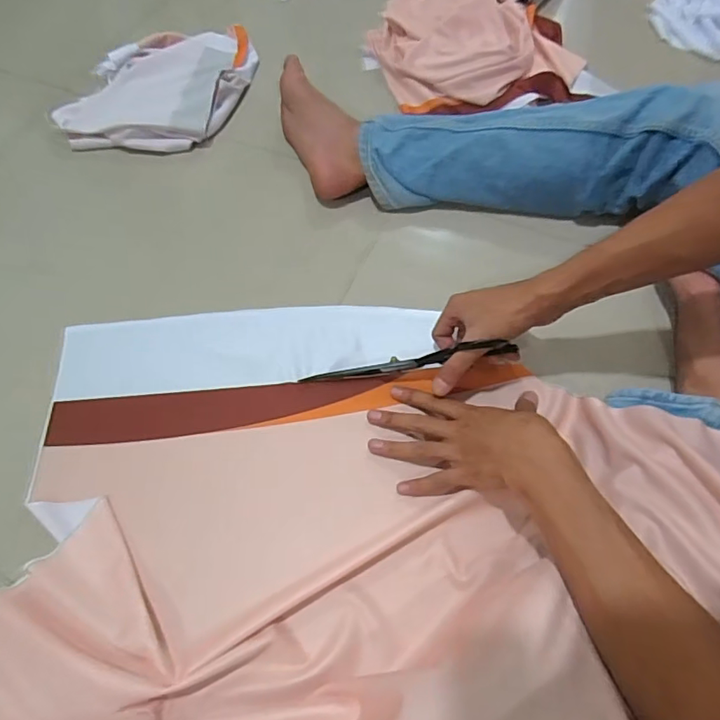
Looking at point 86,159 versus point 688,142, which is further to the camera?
point 86,159

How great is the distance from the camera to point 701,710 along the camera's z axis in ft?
0.95

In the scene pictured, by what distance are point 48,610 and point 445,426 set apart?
396 mm

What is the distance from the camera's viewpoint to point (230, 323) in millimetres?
590

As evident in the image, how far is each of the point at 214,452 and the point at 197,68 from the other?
641 mm

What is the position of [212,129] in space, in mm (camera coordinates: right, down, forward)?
(-222, -347, 745)

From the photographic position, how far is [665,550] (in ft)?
1.30

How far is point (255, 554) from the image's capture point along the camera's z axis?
0.48m

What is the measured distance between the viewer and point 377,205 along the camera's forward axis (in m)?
0.66

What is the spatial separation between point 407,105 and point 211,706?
0.78m

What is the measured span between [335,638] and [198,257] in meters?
0.45

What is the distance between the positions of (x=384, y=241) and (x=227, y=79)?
1.298 feet

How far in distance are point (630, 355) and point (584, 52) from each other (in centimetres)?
80.9

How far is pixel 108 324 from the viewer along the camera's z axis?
597mm

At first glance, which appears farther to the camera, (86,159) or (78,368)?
(86,159)

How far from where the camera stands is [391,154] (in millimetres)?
632

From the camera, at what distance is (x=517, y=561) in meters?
0.44

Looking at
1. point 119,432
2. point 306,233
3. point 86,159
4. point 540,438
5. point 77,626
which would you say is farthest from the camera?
point 86,159

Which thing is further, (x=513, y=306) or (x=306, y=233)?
(x=306, y=233)

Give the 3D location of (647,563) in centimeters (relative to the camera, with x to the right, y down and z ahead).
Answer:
(18.6, 13.1, 34.4)

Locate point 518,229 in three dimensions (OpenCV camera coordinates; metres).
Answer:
(0.200, -0.167, 0.648)

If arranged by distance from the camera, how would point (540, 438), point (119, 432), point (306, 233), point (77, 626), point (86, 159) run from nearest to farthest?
point (540, 438) → point (77, 626) → point (119, 432) → point (306, 233) → point (86, 159)

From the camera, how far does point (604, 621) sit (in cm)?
33.0
